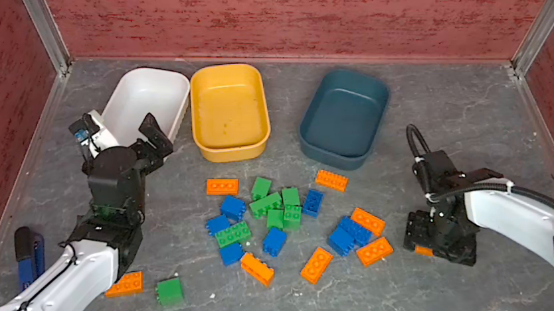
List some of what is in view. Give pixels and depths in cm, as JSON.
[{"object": "blue lego", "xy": [232, 207], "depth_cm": 95.9}, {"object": "blue lego", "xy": [217, 224], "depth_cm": 94.0}, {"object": "blue lego pair", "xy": [347, 235], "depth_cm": 91.3}, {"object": "blue lego", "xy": [274, 241], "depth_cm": 93.1}, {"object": "yellow rectangular container", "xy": [229, 123], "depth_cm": 110.6}, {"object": "blue lego", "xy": [229, 256], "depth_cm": 90.9}]
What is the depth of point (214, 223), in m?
0.95
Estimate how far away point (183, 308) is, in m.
0.85
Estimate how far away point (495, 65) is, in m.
1.24
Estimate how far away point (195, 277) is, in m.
0.89
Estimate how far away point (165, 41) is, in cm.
122.7
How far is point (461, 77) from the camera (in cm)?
122.4
